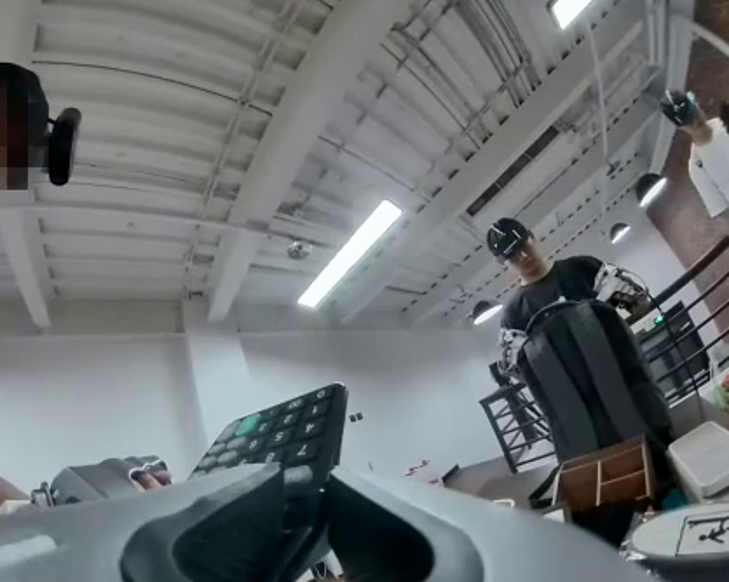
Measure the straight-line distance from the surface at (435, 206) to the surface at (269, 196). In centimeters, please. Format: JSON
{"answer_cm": 191}

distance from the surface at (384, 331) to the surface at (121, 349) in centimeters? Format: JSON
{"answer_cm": 377}

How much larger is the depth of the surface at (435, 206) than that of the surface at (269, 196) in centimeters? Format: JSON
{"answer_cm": 130}

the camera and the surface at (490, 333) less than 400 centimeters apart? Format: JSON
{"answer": false}

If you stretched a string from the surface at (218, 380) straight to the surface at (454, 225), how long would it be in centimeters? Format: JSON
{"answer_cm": 341}

